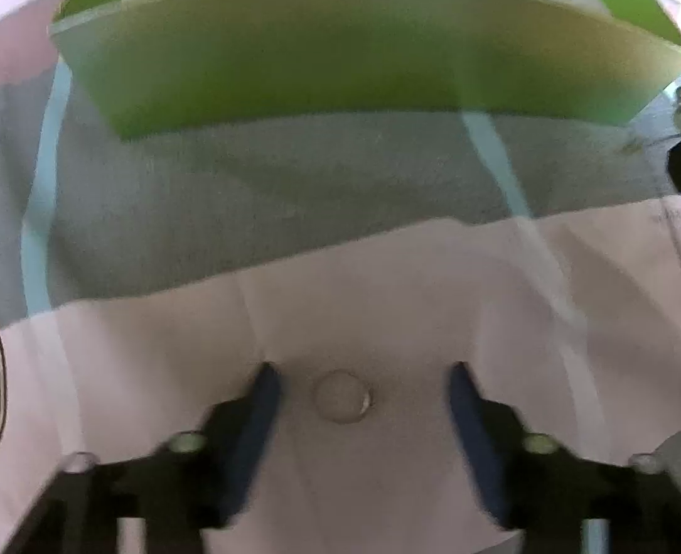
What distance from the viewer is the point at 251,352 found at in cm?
12.9

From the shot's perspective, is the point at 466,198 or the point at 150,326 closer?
the point at 150,326

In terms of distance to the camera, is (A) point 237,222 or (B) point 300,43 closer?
(B) point 300,43

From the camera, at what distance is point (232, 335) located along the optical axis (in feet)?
0.426

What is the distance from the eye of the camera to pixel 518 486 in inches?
2.52

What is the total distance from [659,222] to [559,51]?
4.47 inches

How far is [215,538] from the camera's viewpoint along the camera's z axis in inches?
4.35

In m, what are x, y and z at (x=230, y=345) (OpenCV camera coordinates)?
(-0.038, 0.024, 0.129)

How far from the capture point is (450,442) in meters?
0.125

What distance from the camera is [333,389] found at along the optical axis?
128mm

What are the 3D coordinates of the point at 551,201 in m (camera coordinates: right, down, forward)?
(0.094, -0.034, 0.152)

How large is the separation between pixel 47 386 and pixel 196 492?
4.13 inches

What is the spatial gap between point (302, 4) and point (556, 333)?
0.495ft

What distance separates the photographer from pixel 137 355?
0.409ft

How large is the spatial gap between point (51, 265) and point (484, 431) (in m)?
0.168

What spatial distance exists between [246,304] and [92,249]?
7.0cm

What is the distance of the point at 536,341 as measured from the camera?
5.37 inches

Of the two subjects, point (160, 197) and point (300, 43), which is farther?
point (160, 197)

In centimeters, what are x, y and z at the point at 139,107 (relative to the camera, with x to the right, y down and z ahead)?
(-8.1, -6.7, 12.8)

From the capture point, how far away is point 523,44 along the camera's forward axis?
11.6 centimetres

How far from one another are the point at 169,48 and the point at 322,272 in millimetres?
97
